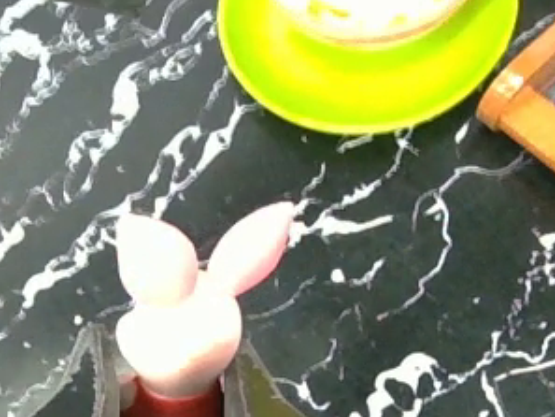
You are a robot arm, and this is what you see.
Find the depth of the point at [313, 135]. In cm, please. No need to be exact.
The camera is separated from the point at [313, 135] by 39cm.
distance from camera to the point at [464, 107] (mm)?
Looking through the camera, the point at [464, 107] is about 384mm away.
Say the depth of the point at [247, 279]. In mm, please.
The depth of the point at [247, 279] is 111mm.
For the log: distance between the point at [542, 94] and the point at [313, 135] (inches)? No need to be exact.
The point at [313, 135] lies at a distance from the point at [542, 94] of about 4in.
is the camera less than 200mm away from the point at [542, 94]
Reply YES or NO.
NO
